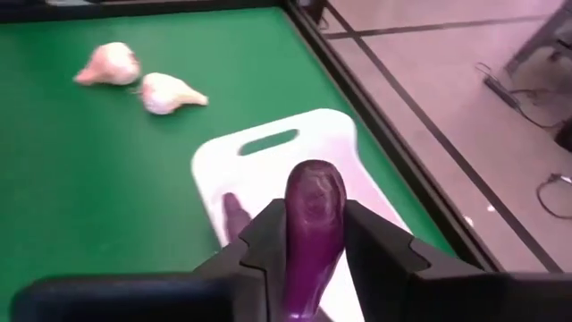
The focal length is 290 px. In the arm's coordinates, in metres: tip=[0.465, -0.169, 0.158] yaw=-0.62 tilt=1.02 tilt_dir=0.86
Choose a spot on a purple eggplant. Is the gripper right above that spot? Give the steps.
Purple eggplant: pixel (313, 228)
Where the gripper would land: (314, 211)
Offset right in the image ≈ -0.002 m
Offset up in the image ≈ -0.010 m
Image right, in the arm's axes = (cos(yaw), sin(yaw)) = (cos(-0.62), sin(-0.62)) = (0.814, -0.581)
Image up, in the arm's axes = (-sin(yaw), cos(yaw)) = (0.581, 0.814)
Move = offset right * image right + offset up * image up = -0.002 * (0.814, -0.581) + (-0.010) * (0.581, 0.814) = (-0.007, -0.007) m
New position = tip + move = (0.465, -0.169) + (-0.007, -0.007) = (0.458, -0.176) m
Distance to move = sqrt((-0.007)^2 + (-0.007)^2) = 0.010 m
Lined up (within 0.02 m)? 0.010 < 0.02, so yes
